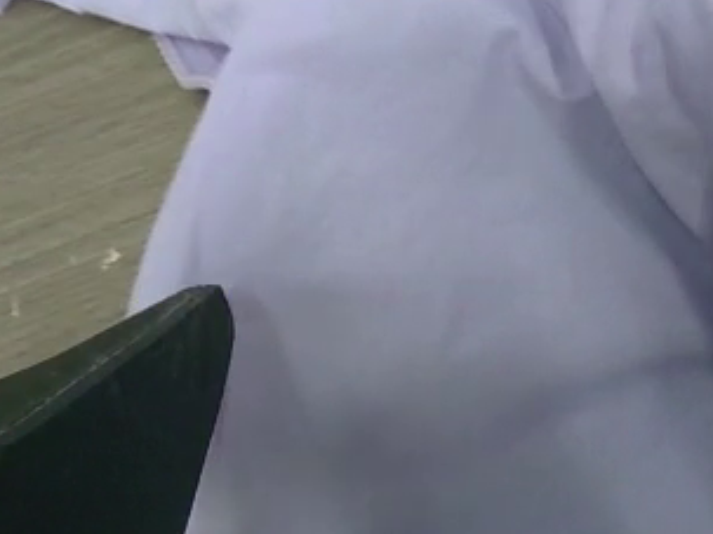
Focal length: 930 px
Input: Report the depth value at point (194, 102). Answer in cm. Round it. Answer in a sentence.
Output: The depth of point (194, 102) is 24 centimeters.
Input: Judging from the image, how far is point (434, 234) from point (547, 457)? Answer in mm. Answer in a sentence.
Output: Between point (434, 234) and point (547, 457), the distance is 40 millimeters.
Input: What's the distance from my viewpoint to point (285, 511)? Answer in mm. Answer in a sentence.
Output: The range from the camera to point (285, 511) is 162 millimeters.
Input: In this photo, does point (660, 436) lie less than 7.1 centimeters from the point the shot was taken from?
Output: nope
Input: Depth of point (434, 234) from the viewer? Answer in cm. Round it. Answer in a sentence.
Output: The estimated depth of point (434, 234) from the camera is 15 centimeters.
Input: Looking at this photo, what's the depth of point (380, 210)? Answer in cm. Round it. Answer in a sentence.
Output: The range from the camera to point (380, 210) is 15 centimeters.
